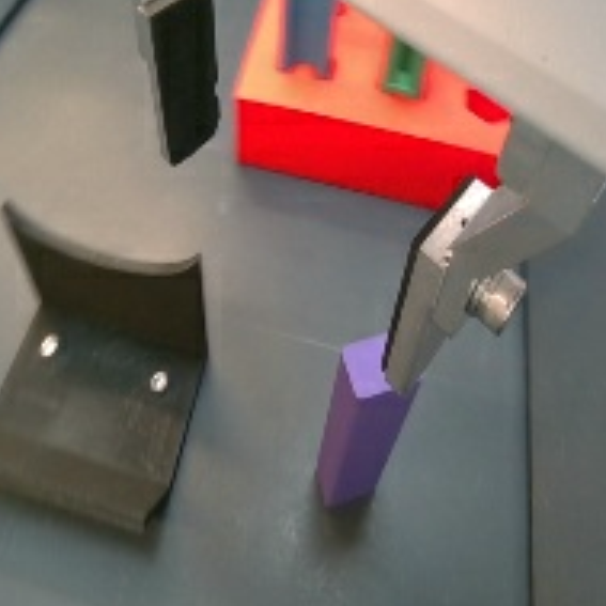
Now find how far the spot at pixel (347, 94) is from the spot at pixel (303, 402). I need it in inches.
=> Approximately 7.2 inches.
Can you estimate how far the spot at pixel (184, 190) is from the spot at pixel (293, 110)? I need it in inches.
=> 3.9 inches
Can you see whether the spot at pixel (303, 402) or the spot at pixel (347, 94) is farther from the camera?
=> The spot at pixel (347, 94) is deeper.
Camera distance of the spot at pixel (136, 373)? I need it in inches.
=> The camera is 12.2 inches from the spot at pixel (136, 373).
